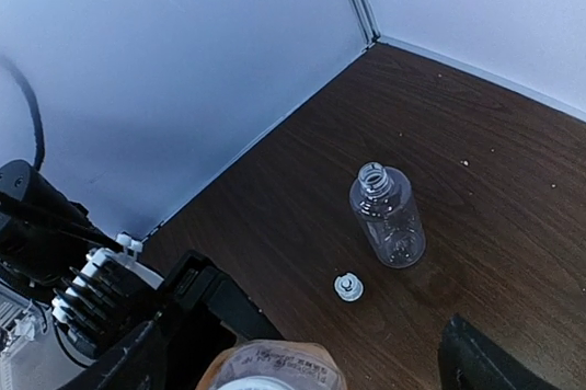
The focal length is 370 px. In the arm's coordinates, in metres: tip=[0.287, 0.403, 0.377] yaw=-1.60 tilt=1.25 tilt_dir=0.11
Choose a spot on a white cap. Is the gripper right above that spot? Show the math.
White cap: pixel (348, 286)
Spot straight below the gripper: (343, 369)
Gap right in the picture ≈ -0.073 m
Gap up in the picture ≈ 0.173 m
Picture right, in the arm's axes = (cos(yaw), sin(yaw)) = (cos(-1.60), sin(-1.60)) = (-0.029, -1.000)
Picture up, in the arm's axes = (-sin(yaw), cos(yaw)) = (1.000, -0.029)
Move = gap right × picture right + gap up × picture up = -0.073 × (-0.029, -1.000) + 0.173 × (1.000, -0.029) = (0.175, 0.068) m
Goal = tip + move = (0.287, 0.403) + (0.175, 0.068) = (0.462, 0.471) m
Distance to move = √(0.175² + 0.068²) = 0.188 m
Lined up (within 0.02 m)? 0.188 ≥ 0.02, so no
